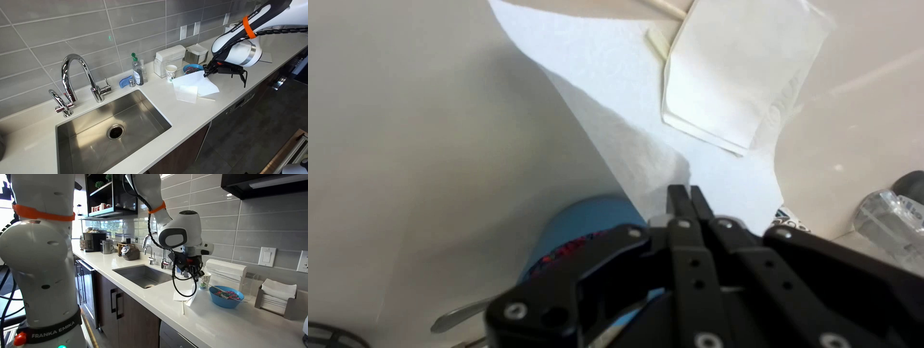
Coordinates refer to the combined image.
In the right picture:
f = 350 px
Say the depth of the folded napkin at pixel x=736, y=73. ~27.3 centimeters.
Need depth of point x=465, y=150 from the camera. ~28.4 centimeters.
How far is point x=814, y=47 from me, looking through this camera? ~28.6 centimeters.
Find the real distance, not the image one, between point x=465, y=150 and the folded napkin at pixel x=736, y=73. ~22.2 centimeters.
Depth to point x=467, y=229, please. ~34.3 centimeters.
